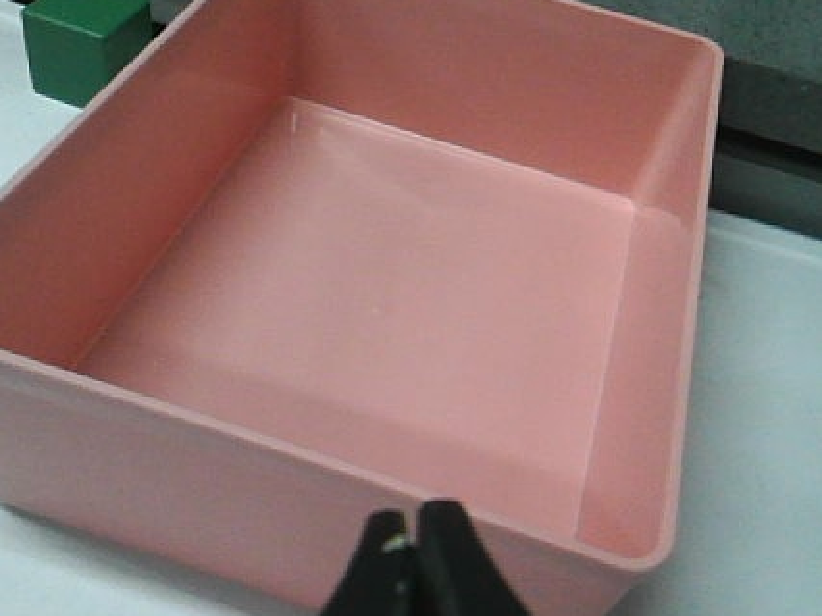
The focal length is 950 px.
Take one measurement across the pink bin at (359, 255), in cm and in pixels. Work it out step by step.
True span ≈ 23.8 cm
Opposite edges: (10, 181), (688, 374)
Apparent span = √((688 - 10)² + (374 - 181)²) = 705 px
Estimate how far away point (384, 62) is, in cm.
52.8
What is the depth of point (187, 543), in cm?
32.7
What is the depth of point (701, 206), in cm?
38.7
